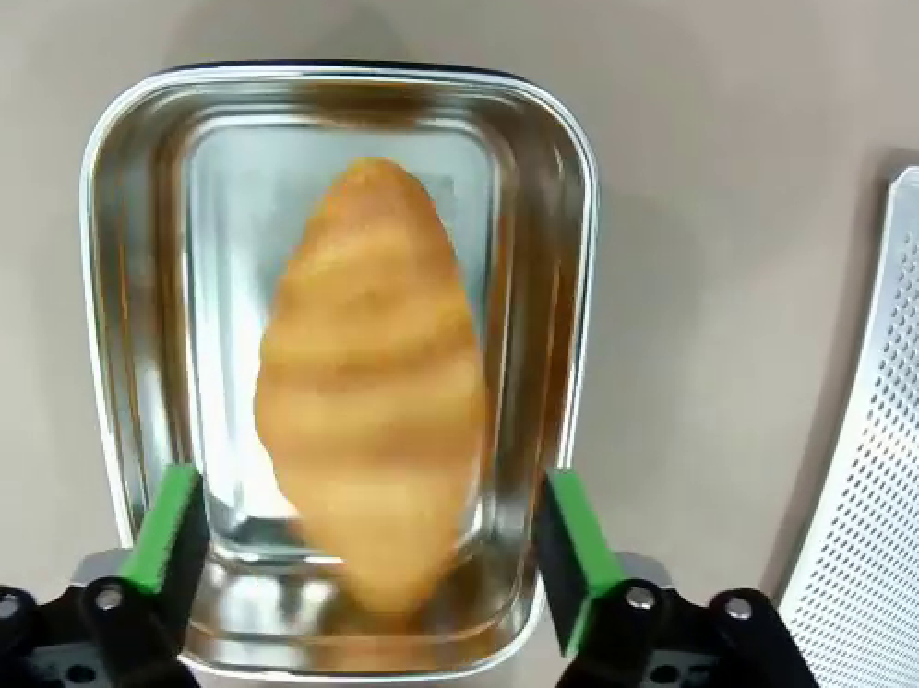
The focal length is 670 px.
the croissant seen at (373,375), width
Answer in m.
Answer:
0.066 metres
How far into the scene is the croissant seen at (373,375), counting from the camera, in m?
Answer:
0.174 metres
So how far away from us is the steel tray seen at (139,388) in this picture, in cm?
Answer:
18.7 centimetres
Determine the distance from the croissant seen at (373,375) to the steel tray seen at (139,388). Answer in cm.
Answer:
7.1 centimetres
